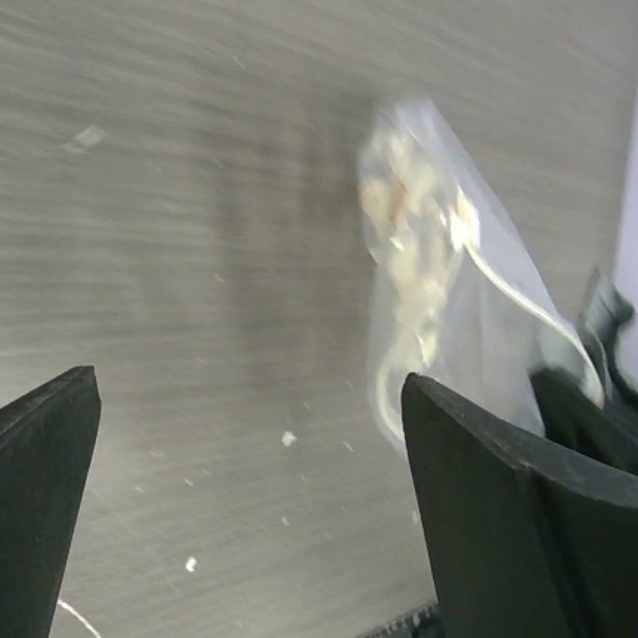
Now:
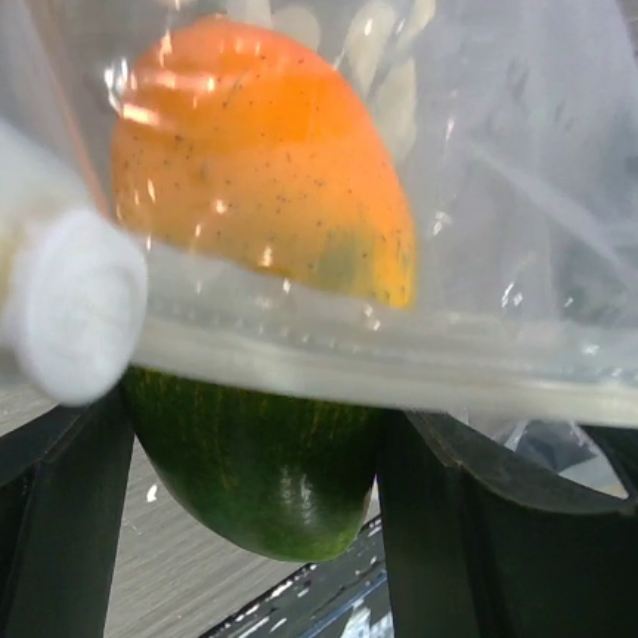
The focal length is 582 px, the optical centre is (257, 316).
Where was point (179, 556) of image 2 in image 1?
[197, 627]
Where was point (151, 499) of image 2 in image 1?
[189, 569]
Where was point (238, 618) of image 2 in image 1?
out of view
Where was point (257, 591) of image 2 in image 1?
out of view
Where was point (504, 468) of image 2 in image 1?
on the gripper
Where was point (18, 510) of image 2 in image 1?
on the gripper
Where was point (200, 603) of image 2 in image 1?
out of view
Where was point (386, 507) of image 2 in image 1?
on the gripper
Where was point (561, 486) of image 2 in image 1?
on the gripper
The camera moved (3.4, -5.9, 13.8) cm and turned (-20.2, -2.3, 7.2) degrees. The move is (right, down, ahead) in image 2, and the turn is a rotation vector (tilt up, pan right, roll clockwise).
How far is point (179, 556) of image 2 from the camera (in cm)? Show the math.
In image 1: (197, 627)
Lens distortion: small
With the camera's turn undone = (197, 627) rotated by (20.2, 2.3, -7.2) degrees = (249, 400)
Shift in y = 400 - 556 = -156 px
Pixels from centre = 400 - 316 = 84 px
Depth = (focal length × move down - pixels from centre × move ahead) / shift = (582 × (-5.9) - 84 × 13.8) / (-156) = (-3433.8 - 1159.2) / (-156) = -4593 / (-156) = 29.4 cm
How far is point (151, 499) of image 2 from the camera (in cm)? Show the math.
In image 1: (189, 569)
Lens distortion: small
With the camera's turn undone = (189, 569) rotated by (20.2, 2.3, -7.2) degrees = (235, 354)
Shift in y = 354 - 499 = -145 px
Pixels from centre = 354 - 316 = 38 px
Depth = (focal length × move down - pixels from centre × move ahead) / shift = (582 × (-5.9) - 38 × 13.8) / (-145) = (-3433.8 - 524.4) / (-145) = -3958.2 / (-145) = 27.3 cm
